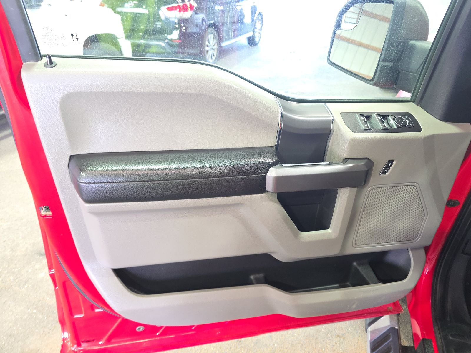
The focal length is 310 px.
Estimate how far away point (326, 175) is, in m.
0.702
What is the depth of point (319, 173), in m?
0.702
